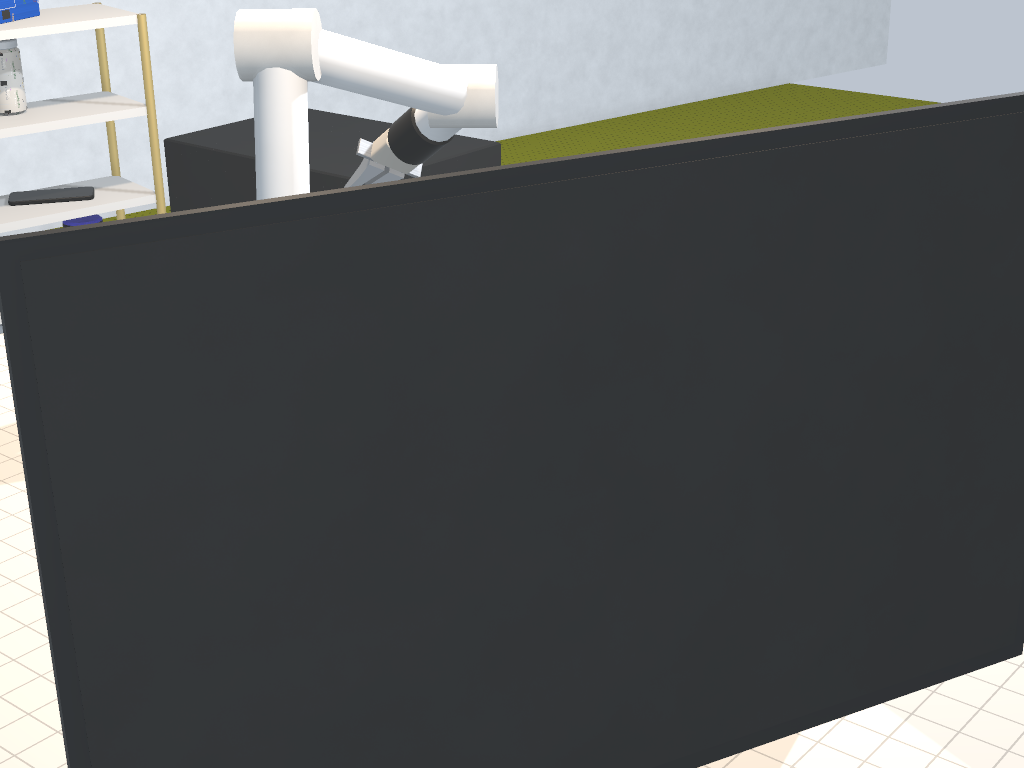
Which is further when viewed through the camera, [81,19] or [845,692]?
[81,19]

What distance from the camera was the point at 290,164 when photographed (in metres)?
1.553

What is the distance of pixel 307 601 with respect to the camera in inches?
28.05

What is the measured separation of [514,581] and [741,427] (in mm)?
145

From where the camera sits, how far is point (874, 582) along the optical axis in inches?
34.96

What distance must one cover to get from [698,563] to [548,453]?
0.124 metres

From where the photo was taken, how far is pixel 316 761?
2.445 ft

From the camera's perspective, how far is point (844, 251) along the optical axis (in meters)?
0.794

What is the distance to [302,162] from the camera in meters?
1.561

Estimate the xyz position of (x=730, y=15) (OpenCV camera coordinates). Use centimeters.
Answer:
(84.5, -142.4, 595.9)

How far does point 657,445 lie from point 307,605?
0.637ft

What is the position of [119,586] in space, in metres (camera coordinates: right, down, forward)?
(-0.169, 0.087, 0.665)

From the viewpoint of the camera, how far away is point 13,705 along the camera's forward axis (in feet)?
3.721

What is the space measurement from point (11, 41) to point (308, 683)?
88.59 inches

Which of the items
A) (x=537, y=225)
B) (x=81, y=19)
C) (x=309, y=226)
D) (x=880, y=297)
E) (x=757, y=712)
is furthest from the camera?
(x=81, y=19)

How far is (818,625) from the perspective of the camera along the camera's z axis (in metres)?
0.878

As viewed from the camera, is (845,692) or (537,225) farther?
(845,692)

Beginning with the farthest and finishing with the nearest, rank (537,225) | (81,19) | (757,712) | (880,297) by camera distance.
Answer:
(81,19) > (757,712) > (880,297) > (537,225)

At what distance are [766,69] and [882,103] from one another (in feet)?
1.707

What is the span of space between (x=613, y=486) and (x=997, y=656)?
0.338 m

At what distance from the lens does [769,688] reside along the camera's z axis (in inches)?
34.51

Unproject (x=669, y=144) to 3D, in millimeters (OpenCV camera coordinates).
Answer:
(74, -113, 725)
